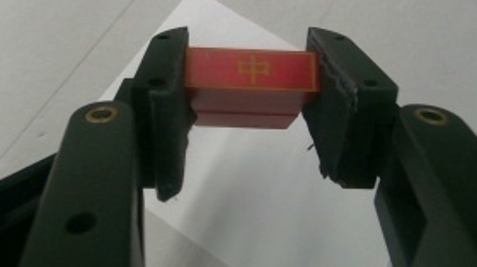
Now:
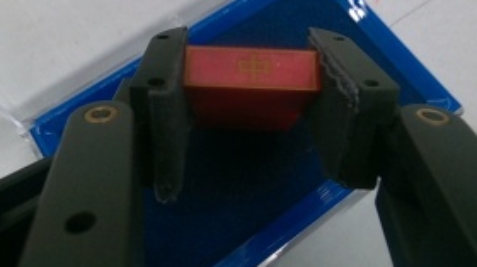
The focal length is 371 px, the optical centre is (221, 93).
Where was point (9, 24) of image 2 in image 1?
out of view
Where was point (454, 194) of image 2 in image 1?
on the gripper
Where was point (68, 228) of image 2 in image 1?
on the gripper
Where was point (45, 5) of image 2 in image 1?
out of view
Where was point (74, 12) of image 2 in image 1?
out of view
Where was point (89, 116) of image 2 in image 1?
on the gripper
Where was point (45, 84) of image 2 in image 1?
out of view
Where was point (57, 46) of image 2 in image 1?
out of view
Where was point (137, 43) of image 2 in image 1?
out of view
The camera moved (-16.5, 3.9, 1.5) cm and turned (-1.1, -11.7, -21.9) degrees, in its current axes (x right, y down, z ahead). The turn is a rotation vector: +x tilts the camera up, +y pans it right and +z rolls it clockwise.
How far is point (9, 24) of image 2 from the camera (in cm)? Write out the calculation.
Match in image 1: out of view, so can't triangulate
Estimated depth ≈ 16.0 cm
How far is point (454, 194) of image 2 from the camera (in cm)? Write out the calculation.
Match in image 1: it moves with the camera, so can't triangulate
Estimated depth ≈ 5.7 cm
